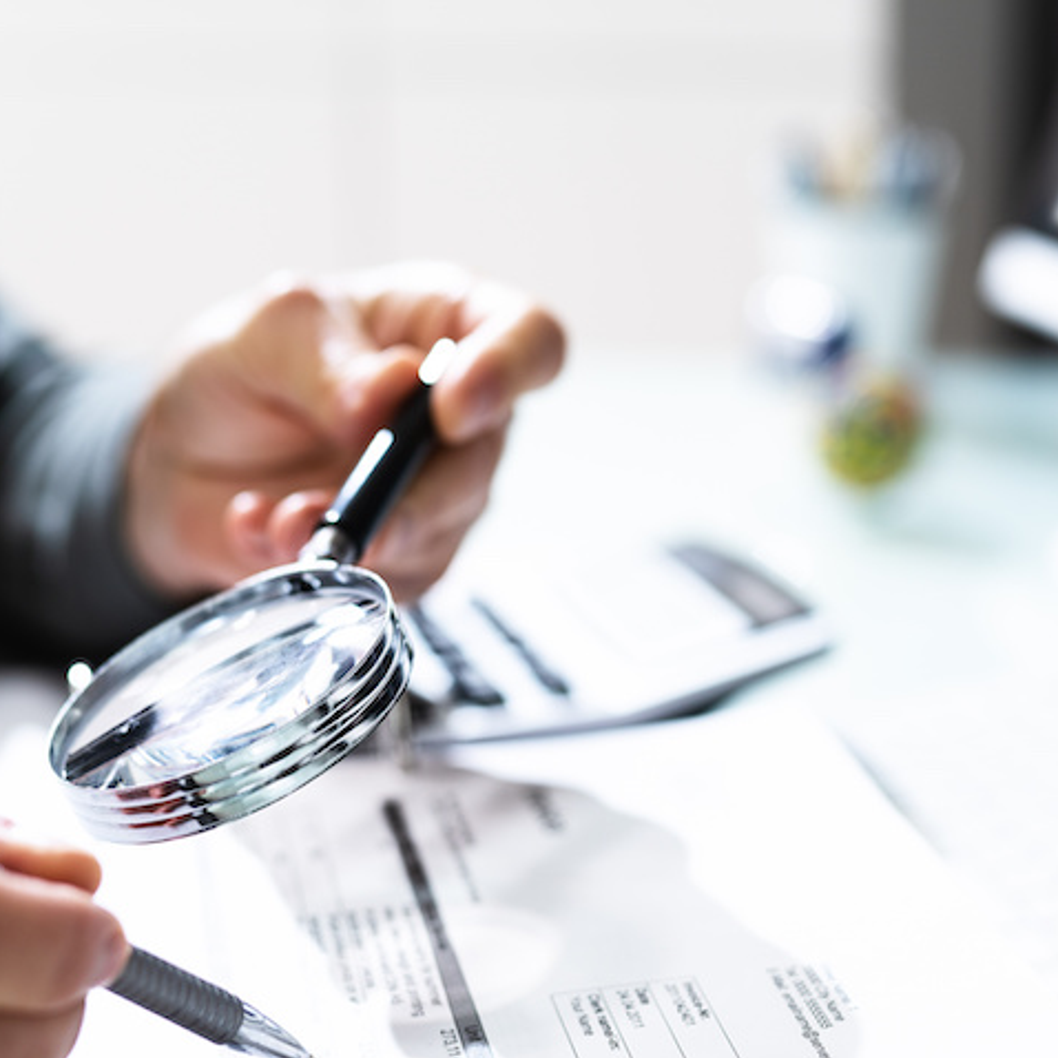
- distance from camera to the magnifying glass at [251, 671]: 67.4 cm
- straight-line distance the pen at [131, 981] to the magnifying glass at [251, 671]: 12.3 cm
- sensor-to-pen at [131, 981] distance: 57.5 cm
